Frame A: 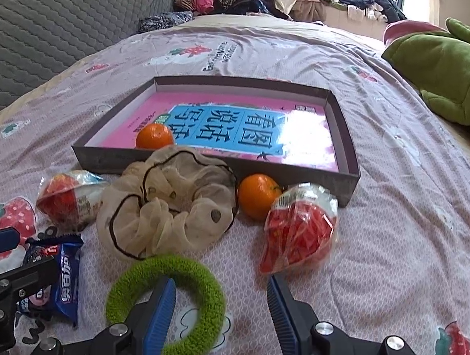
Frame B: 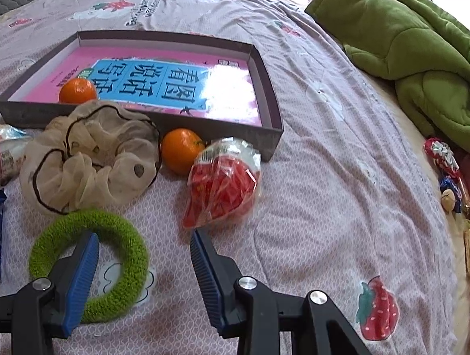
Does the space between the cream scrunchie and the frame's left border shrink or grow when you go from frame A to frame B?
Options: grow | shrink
shrink
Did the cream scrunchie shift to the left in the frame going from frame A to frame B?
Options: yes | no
yes
